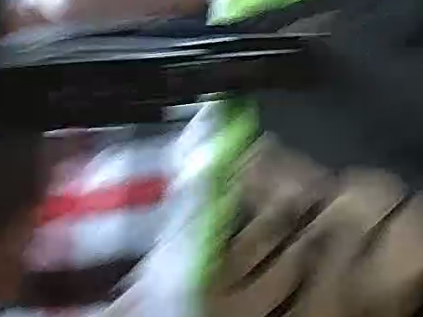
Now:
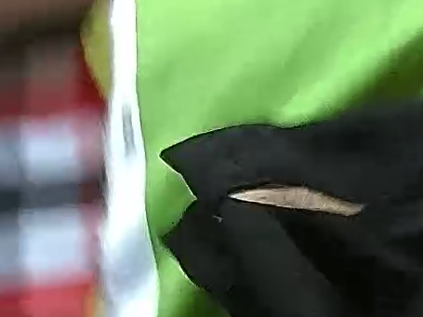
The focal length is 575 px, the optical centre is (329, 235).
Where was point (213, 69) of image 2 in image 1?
out of view
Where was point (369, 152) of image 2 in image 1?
out of view
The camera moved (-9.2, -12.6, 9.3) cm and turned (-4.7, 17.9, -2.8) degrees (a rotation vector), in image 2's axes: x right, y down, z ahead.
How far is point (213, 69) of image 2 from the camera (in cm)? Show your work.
In image 1: out of view, so can't triangulate
Depth ≈ 21.0 cm
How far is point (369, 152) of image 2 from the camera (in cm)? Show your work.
In image 1: out of view, so can't triangulate
Depth ≈ 17.3 cm
